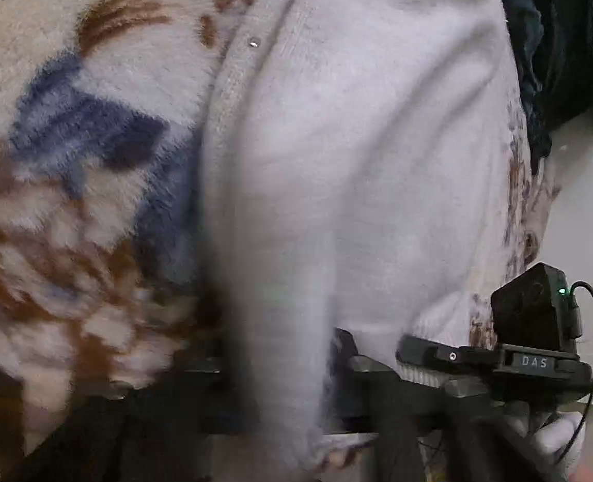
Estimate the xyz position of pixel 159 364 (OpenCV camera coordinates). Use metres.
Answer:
(-0.050, 0.047, 0.104)

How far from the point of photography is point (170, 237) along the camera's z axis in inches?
3.98

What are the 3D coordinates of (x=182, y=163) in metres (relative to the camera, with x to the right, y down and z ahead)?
(-0.038, -0.026, 0.099)

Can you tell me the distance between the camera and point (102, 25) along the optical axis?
0.224 feet

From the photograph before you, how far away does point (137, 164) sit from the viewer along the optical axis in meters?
0.09

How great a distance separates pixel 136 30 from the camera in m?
0.08

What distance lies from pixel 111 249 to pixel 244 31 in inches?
3.58

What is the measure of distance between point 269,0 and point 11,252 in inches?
5.09

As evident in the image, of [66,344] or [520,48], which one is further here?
[520,48]

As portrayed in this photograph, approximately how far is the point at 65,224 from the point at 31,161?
0.02m

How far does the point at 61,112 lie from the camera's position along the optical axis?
6.8cm

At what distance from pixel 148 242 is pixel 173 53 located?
6.5 centimetres

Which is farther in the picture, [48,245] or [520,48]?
[520,48]

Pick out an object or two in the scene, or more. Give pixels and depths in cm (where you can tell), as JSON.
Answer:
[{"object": "white knit sweater", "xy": [363, 138]}, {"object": "floral fleece blanket", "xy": [21, 127], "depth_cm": 6.0}]

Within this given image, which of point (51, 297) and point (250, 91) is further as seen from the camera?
point (250, 91)

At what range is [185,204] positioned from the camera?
4.03 inches

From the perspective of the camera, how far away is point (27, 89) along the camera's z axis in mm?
58

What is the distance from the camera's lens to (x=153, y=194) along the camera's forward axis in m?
0.09
